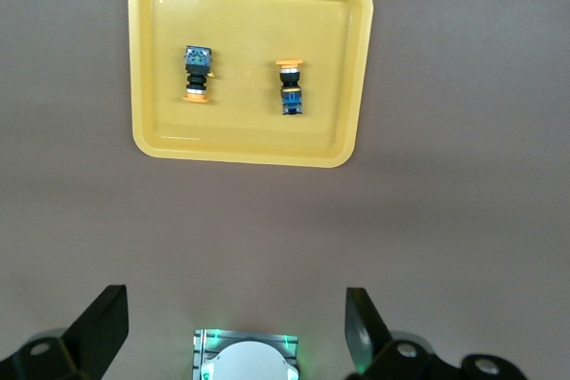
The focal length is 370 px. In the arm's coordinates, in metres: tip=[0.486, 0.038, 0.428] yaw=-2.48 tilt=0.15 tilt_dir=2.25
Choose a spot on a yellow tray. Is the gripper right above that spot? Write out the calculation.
Yellow tray: pixel (244, 136)
Where the gripper would land: (254, 126)
Offset right in the picture: about -0.016 m
Offset up in the picture: about -0.016 m
Picture right, in the arm's axes = (cos(yaw), sin(yaw)) = (cos(-2.48), sin(-2.48)) = (-0.789, -0.614)
Picture up, in the arm's axes = (-sin(yaw), cos(yaw)) = (0.614, -0.789)
Move = offset right * picture right + offset up * picture up = -0.016 * (-0.789, -0.614) + (-0.016) * (0.614, -0.789) = (0.003, 0.022) m
Goal = tip + move = (0.486, 0.038) + (0.003, 0.022) = (0.489, 0.060) m
Distance to move = sqrt(0.003^2 + 0.022^2) = 0.022 m
Lined up (within 0.02 m)? 0.022 >= 0.02, so no
